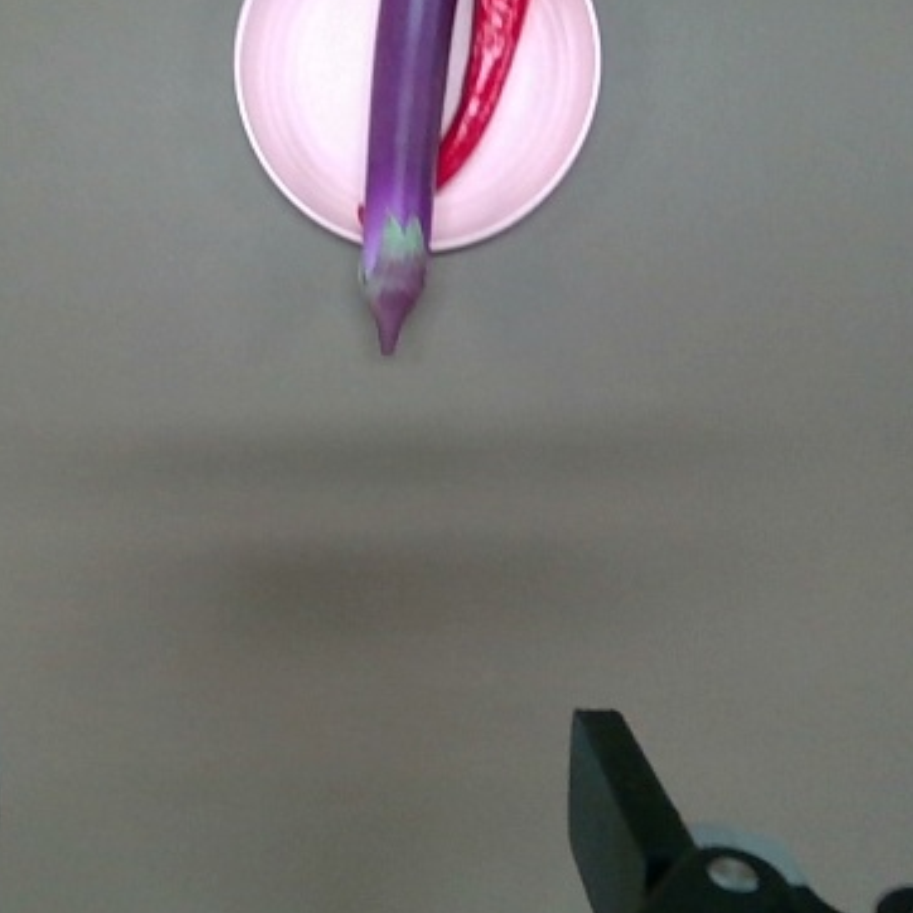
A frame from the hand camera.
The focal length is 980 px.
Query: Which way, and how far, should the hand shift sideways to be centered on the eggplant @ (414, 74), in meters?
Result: 0.043 meters right
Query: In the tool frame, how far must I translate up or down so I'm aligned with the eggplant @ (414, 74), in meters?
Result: 0.176 meters up
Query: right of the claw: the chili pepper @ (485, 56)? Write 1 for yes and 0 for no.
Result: 1
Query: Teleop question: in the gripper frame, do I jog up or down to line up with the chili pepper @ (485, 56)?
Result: up
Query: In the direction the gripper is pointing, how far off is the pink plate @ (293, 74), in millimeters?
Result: approx. 401 millimeters
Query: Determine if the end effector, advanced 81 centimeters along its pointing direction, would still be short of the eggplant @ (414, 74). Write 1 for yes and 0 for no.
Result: 0
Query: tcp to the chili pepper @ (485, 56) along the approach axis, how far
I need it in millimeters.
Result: approx. 375 millimeters
